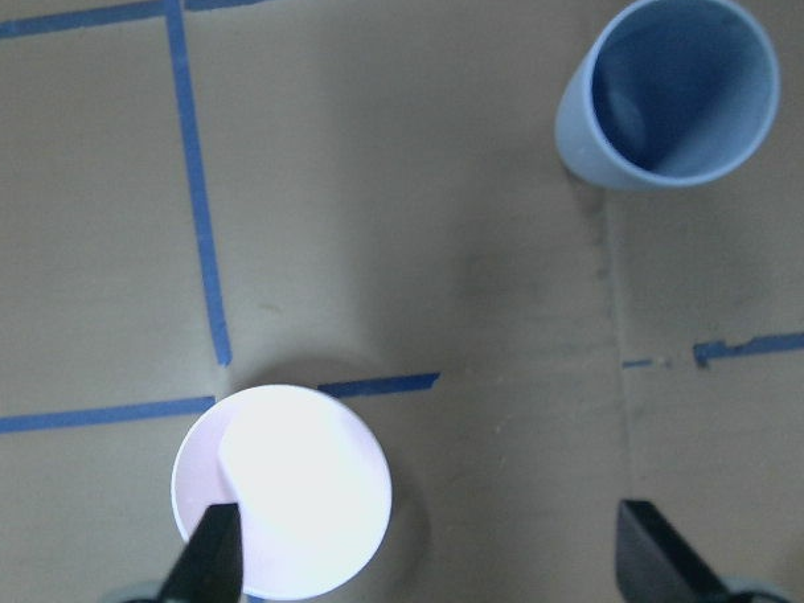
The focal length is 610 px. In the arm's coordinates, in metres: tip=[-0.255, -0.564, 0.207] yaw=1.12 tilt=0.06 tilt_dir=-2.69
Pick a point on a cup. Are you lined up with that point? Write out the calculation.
Cup: pixel (673, 94)
Going straight down, the gripper lands at: (420, 359)
Offset right in the picture ≈ 0.129 m
Offset up in the picture ≈ 0.144 m
Picture right, in the arm's axes = (cos(yaw), sin(yaw)) = (cos(1.12), sin(1.12)) = (0.436, 0.900)
Picture up, in the arm's axes = (-sin(yaw), cos(yaw)) = (-0.900, 0.436)
Move = offset right · picture right + offset up · picture up = 0.129 · (0.436, 0.900) + 0.144 · (-0.900, 0.436) = (-0.073, 0.179) m
Target = tip + move = (-0.255, -0.564) + (-0.073, 0.179) = (-0.328, -0.385) m
Length of the move = √((-0.073)² + 0.179²) = 0.193 m
Lined up (within 0.02 m)? 0.193 ≥ 0.02, so no
